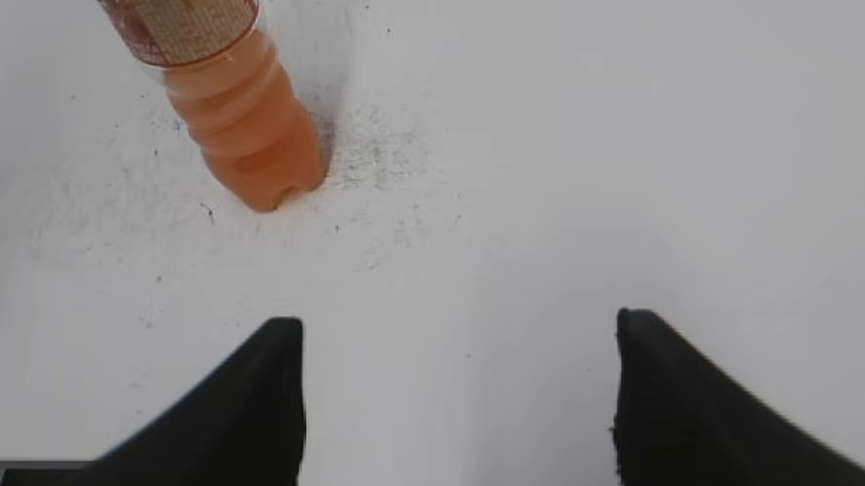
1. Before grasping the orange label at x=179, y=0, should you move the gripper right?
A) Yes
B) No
B)
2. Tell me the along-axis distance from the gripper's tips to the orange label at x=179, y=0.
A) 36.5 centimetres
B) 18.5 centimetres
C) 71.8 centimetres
B)
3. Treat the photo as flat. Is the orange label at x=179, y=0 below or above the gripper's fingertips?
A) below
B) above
B)
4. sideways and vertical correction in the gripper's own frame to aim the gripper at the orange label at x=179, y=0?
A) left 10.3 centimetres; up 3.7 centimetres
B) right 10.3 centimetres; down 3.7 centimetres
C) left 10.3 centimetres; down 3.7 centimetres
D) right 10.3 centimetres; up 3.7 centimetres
A)
